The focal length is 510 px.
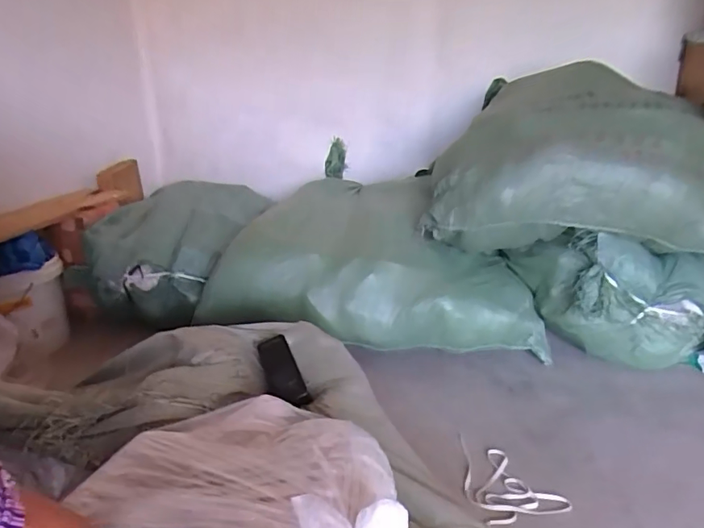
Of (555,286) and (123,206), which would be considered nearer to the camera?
(555,286)

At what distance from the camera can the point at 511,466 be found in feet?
3.260

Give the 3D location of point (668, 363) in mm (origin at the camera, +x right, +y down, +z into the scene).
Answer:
(792, 251, 1301)

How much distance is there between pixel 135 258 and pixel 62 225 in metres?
0.295

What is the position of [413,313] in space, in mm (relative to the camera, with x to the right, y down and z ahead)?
(159, 130, 1334)

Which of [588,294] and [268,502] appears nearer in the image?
[268,502]

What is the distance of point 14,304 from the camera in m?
1.348

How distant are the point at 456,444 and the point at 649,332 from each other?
22.95 inches

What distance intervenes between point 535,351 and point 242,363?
844 mm

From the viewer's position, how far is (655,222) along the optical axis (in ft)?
3.943

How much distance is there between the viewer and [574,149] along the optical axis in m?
1.236

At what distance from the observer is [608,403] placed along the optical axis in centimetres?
116.8

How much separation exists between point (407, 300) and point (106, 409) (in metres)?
0.794

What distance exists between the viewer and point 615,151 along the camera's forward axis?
120.3 centimetres

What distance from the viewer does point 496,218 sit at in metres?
1.320

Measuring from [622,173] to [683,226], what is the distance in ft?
0.581

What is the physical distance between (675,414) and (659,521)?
1.030ft

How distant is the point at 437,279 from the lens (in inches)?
51.42

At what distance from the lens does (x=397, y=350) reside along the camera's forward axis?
1350mm

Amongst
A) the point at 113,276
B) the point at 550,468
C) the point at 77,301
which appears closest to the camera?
the point at 550,468

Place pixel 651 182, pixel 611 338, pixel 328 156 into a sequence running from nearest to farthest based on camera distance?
pixel 651 182 < pixel 611 338 < pixel 328 156

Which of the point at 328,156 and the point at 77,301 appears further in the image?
the point at 328,156

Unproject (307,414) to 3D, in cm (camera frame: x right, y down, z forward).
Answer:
(-6.0, 20.2, 68.3)
